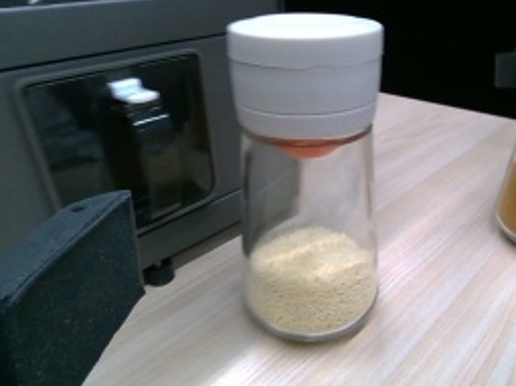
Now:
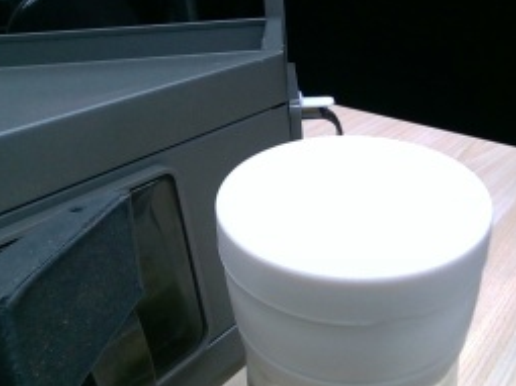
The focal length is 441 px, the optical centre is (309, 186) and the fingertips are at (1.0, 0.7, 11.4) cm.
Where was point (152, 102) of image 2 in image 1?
[178, 5]
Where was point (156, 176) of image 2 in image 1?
[185, 53]
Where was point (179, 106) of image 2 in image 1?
[200, 6]
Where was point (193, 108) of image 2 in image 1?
[209, 9]
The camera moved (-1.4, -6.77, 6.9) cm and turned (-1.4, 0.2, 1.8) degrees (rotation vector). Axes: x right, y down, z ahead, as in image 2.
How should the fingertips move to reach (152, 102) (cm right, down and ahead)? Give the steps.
Match in image 1: (178, 5)
Lens distortion: small
Corrected for the turn = (178, 5) rotated by (1.4, -0.2, -1.8) degrees = (169, -4)
Shift in y = -4 - 102 = -106 px
Pixels from centre = -4 - 186 = -190 px
Depth = (focal length * move down - pixels from centre * move ahead) / shift = (441 * (-6.77) - (-190) * 6.9) / (-106) = (-2985.57 - (-1311)) / (-106) = -1674.57 / (-106) = 15.8 cm
Right of the camera = (x - centre x) * depth / focal length = (152 - 309) * 15.8 / 441 = -5.6 cm
Down from the camera = (y - centre y) * depth / focal length = (102 - 186) * 15.8 / 441 = -3.0 cm
From the fingertips = (right, down, depth) - fingertips = (-5.6, -3.0, 15.8) - (1.0, 0.7, 11.4) = (-6.6, -3.7, 4.4) cm
Between the fingers? no
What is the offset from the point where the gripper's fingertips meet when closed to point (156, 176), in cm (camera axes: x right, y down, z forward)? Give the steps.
Match in image 1: (185, 53)
Lens distortion: small
Corrected for the turn = (185, 53) rotated by (1.4, -0.2, -1.8) degrees = (178, 45)
Shift in y = 45 - 176 = -131 px
Pixels from centre = 45 - 186 = -141 px
Depth = (focal length * move down - pixels from centre * move ahead) / shift = (441 * (-6.77) - (-141) * 6.9) / (-131) = (-2985.57 - (-972.9)) / (-131) = -2012.67 / (-131) = 15.4 cm
Right of the camera = (x - centre x) * depth / focal length = (156 - 309) * 15.4 / 441 = -5.3 cm
Down from the camera = (y - centre y) * depth / focal length = (176 - 186) * 15.4 / 441 = -0.3 cm
From the fingertips = (right, down, depth) - fingertips = (-5.3, -0.3, 15.4) - (1.0, 0.7, 11.4) = (-6.3, -1.0, 4.0) cm
Between the fingers? no
